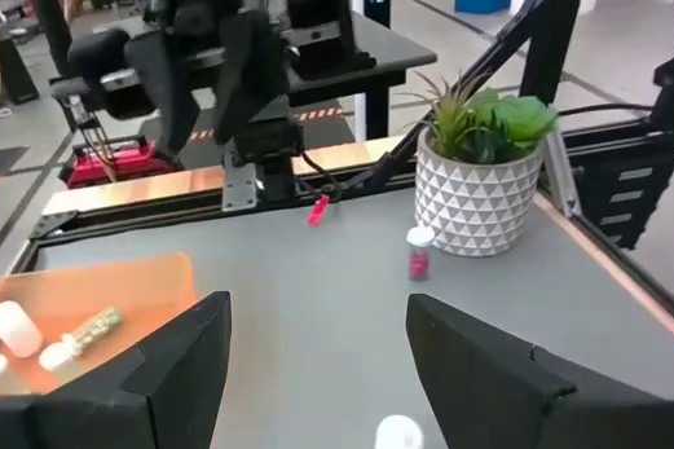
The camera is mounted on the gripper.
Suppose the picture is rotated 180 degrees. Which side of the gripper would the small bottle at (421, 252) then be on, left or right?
left

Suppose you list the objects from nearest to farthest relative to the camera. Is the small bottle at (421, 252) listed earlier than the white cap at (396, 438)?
no

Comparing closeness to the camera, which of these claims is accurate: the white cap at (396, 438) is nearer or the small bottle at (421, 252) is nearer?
the white cap is nearer

